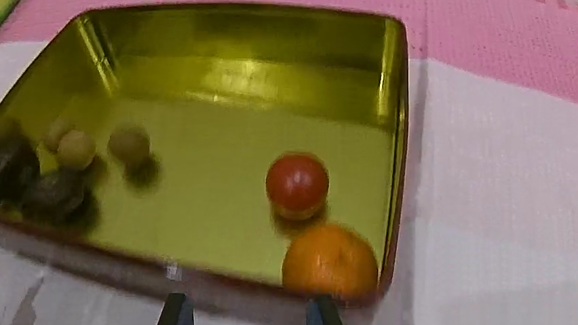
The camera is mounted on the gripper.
Could you check which is nearer to the camera, the smaller orange @ (328,257) or the red tomato @ (298,180)? Use a full sentence.
Answer:
Between the red tomato @ (298,180) and the smaller orange @ (328,257), the nearer to the camera turns out to be the smaller orange.
In the real world, how wide is the red tomato @ (298,180)? I need it in centimeters. Use a full sentence.
Answer:
The span of the red tomato @ (298,180) from edge to edge is 2.9cm.
depth check: the dark wrinkled fruit @ (53,199) vs the gold metal tray @ (230,88), which is farther
Use a full sentence.
Answer:
For the dark wrinkled fruit @ (53,199) versus the gold metal tray @ (230,88), the deeper object is the gold metal tray.
What's the as-the-crow-flies distance from the red tomato @ (298,180) to the gold metal tray @ (230,88)? I need it in centimeters. Use a full sentence.
Answer:
The gold metal tray @ (230,88) lies at a distance from the red tomato @ (298,180) of about 10.8cm.
